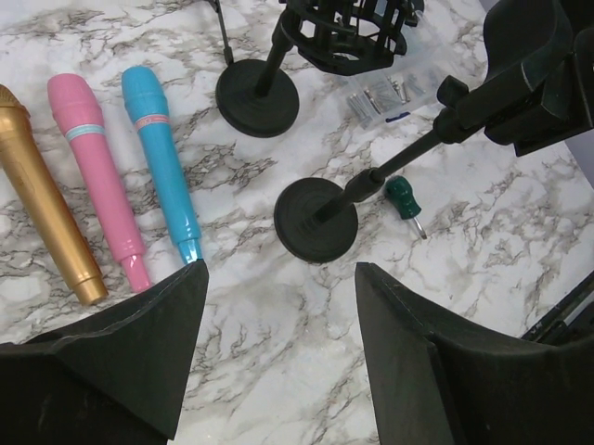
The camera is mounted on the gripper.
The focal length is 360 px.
Operator: Distance of pixel (x=68, y=271) from the lens, in centimetres? Number only.
Robot: 33.5
Operator: Please compute the straight-line distance between pixel (x=246, y=93) and pixel (x=61, y=91). (in centimetres) Number only.
Robot: 20.0
Operator: Looking at this photo, what's the depth of pixel (x=362, y=211), in centimetres? Number only.
Robot: 48.9
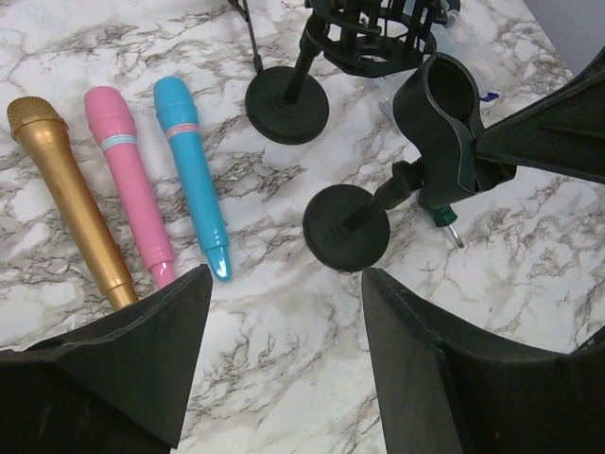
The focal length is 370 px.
Operator: Distance of pixel (x=457, y=310) from the lens, in centimetres? Number only.
Robot: 46.8
Operator: Please compute the straight-line distance between pixel (x=501, y=130) and pixel (x=457, y=310). (in centimetres) Number only.
Robot: 30.3
Operator: Looking at this photo, what's the depth of pixel (x=213, y=346), in centimetres? Number only.
Robot: 38.4
